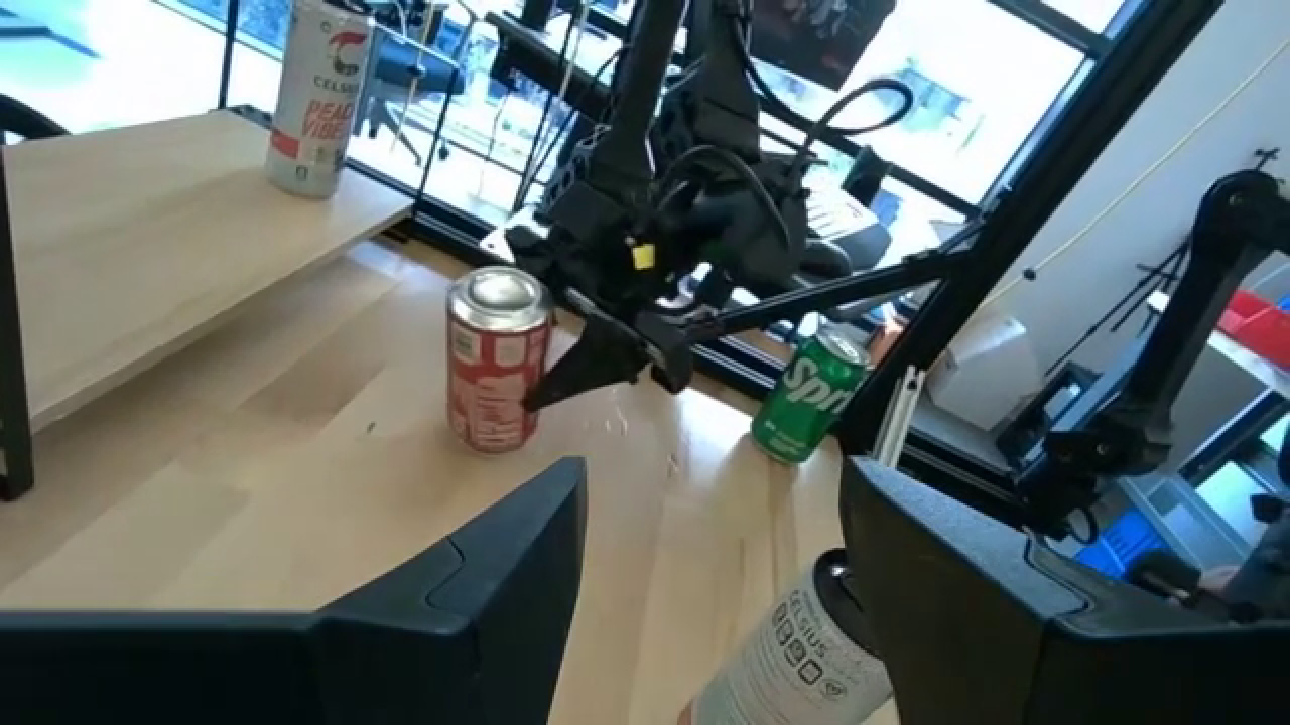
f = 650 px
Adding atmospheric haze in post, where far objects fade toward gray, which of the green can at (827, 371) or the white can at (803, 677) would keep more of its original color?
the white can
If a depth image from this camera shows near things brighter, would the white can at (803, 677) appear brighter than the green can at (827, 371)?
yes
